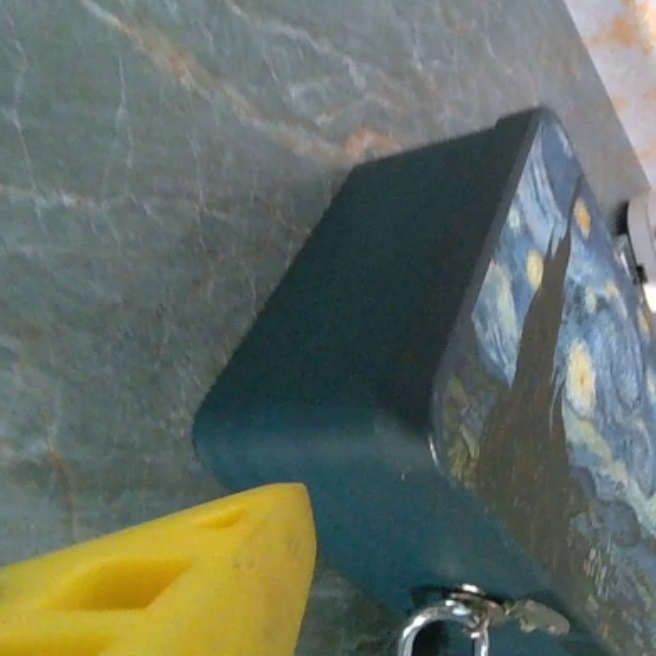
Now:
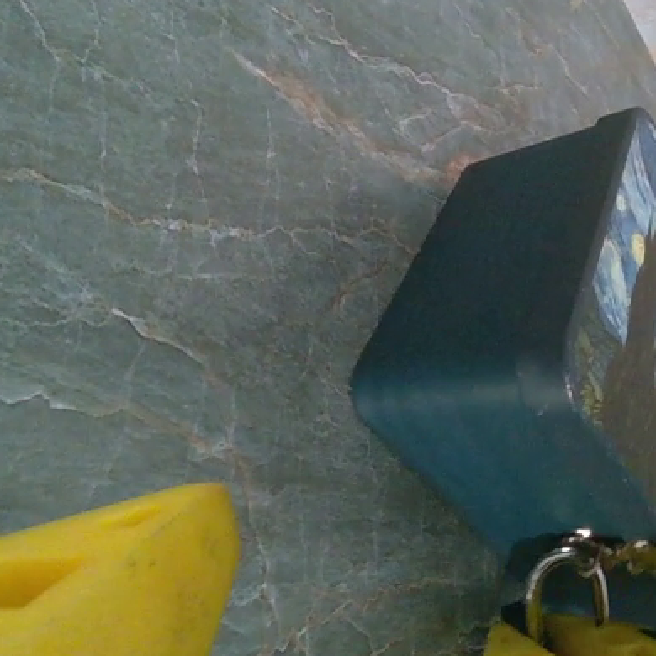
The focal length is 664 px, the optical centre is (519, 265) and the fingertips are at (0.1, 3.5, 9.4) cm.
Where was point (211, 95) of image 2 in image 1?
[42, 38]
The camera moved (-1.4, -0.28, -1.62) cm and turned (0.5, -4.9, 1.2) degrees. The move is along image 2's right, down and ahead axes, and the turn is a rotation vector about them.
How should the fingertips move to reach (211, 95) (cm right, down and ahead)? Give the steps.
Match in image 1: (42, 38)
Lens distortion: small
Without the rotation = (42, 38) rotated by (-0.5, 4.9, -1.2) degrees = (120, 66)
Disparity in x = 120 - 211 = -91 px
Pixels from centre = 120 - 519 = -399 px
Depth = (focal length · move right - pixels from centre · move ahead) / disparity = (664 · (-1.4) - (-399) · (-1.62)) / (-91) = (-929.6 - 646.38) / (-91) = -1575.98 / (-91) = 17.3 cm
Right of the camera = (x - centre x) · depth / focal length = (211 - 519) · 17.3 / 664 = -8.0 cm
Down from the camera = (y - centre y) · depth / focal length = (95 - 265) · 17.3 / 664 = -4.4 cm
From the fingertips = (right, down, depth) - fingertips = (-8.0, -4.4, 17.3) - (0.1, 3.5, 9.4) = (-8.1, -7.9, 7.9) cm
Between the fingers? no
